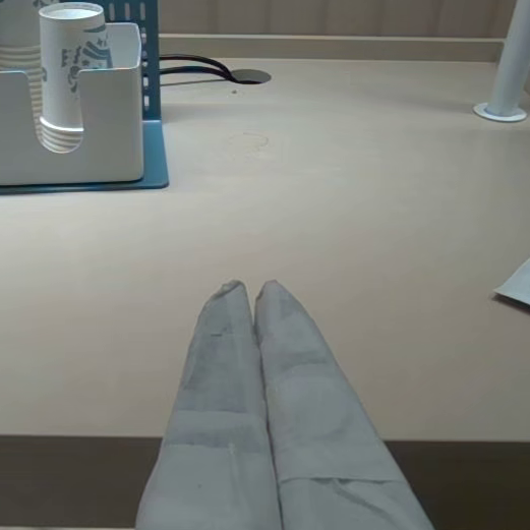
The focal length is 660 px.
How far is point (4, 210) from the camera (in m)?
0.575
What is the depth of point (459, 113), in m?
0.757
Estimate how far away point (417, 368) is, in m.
0.421
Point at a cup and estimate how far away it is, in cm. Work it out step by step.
Position in the image: (74, 50)
Endpoints: (42, 67), (112, 65)
Size in the image = √((112 - 42)² + (67 - 65)²) = 70 px
Physical size ≈ 5.8 cm
Distance = focal length · physical size / size in the image = 660 · 5.8 / 70 = 54.7 cm
